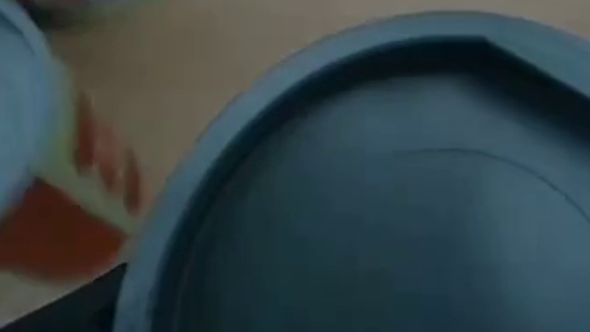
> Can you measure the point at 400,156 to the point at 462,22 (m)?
0.017m.
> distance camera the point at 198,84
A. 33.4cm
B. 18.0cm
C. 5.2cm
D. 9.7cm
B.
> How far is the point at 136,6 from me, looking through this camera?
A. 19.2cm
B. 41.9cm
A.
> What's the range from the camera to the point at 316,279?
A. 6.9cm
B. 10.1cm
A.
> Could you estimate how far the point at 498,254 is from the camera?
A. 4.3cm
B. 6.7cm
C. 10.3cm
B.
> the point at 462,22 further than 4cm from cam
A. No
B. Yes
B.
